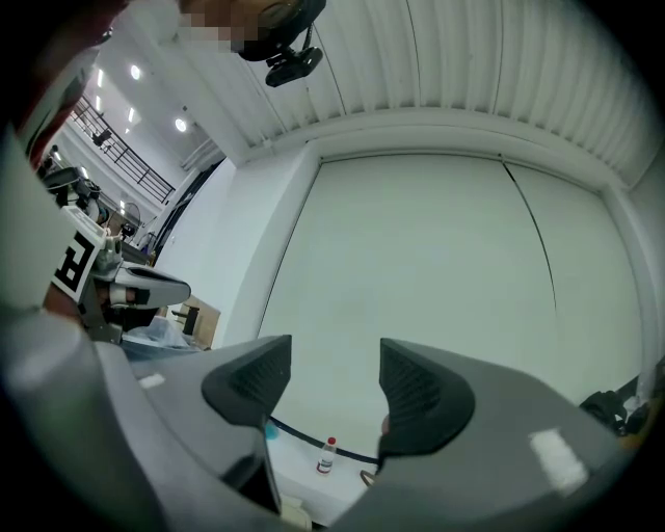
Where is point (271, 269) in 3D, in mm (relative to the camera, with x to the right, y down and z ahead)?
(-421, 42, 1006)

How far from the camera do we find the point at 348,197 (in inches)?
43.63

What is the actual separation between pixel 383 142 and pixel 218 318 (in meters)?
1.86

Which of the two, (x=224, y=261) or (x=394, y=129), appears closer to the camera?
(x=224, y=261)

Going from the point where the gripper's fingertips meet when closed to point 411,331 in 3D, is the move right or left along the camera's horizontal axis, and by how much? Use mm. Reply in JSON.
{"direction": "right", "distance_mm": 357}

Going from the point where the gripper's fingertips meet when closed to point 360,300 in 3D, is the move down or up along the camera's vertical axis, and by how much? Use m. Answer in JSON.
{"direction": "down", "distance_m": 0.136}

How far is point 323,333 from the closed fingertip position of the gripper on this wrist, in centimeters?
72.1

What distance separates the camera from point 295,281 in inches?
37.21

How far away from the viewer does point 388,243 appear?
2.799ft

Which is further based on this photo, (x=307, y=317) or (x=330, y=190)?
(x=330, y=190)

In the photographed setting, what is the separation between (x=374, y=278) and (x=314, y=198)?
0.84 m

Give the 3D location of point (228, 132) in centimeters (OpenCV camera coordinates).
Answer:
(-137.6, -169.5, 142.9)

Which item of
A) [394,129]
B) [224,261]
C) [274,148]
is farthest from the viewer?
[274,148]

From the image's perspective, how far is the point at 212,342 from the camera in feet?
2.23

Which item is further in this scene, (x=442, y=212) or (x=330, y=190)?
(x=330, y=190)

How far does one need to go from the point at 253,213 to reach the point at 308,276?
67.0 centimetres

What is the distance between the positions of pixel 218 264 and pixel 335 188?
105.9 centimetres

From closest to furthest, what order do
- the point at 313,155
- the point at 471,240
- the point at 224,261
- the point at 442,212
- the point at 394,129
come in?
the point at 471,240 < the point at 442,212 < the point at 224,261 < the point at 394,129 < the point at 313,155

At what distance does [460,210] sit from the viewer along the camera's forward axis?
786 millimetres

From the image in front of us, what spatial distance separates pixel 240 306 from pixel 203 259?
0.69m

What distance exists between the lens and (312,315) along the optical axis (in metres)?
0.82

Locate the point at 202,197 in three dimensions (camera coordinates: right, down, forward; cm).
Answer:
(-209.1, -103.5, 192.8)

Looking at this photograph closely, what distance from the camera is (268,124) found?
142.1 centimetres

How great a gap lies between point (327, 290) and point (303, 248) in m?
0.35

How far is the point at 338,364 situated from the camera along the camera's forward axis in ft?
2.20

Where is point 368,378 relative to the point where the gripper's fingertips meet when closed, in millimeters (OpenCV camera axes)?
(159, 467, 497)

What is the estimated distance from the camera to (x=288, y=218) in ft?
3.69
